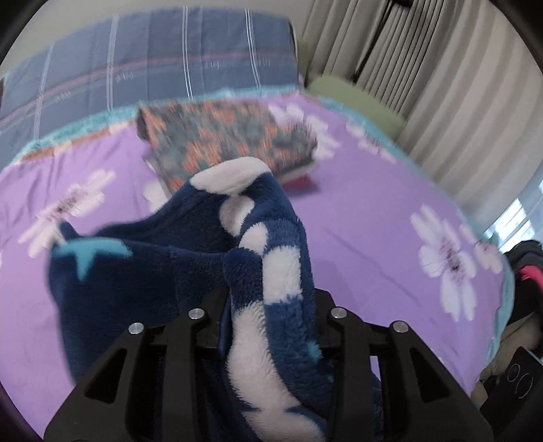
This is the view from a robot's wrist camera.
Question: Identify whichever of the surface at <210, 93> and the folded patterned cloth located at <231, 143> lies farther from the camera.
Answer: It's the surface at <210, 93>.

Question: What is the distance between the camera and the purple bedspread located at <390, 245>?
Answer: 28.4 cm, roughly.

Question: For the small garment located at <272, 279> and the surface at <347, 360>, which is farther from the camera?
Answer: It would be the small garment located at <272, 279>.

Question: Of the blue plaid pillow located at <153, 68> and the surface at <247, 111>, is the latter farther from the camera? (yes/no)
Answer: No.

